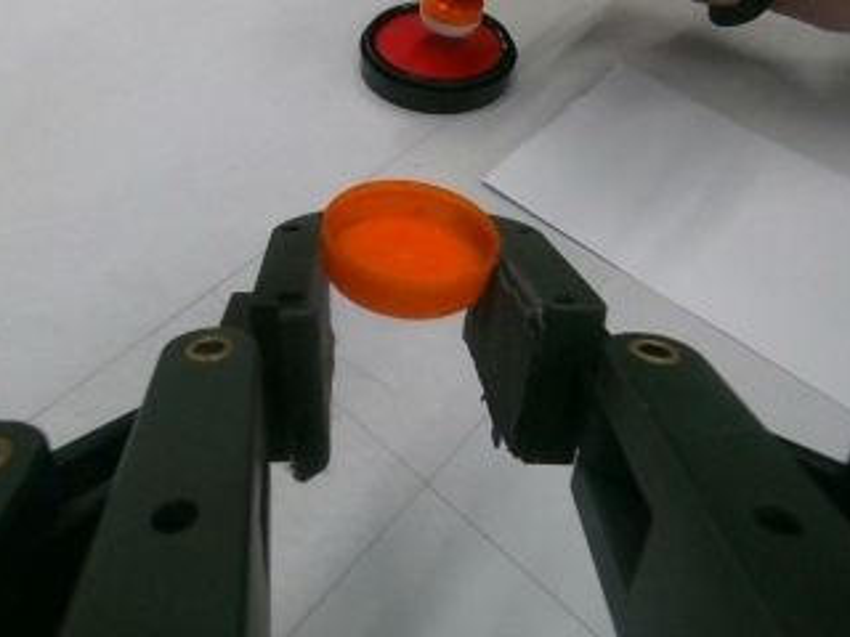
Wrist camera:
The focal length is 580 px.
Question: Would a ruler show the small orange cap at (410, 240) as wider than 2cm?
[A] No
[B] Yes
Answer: B

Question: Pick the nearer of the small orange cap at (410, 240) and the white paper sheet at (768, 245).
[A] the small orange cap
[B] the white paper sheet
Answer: A

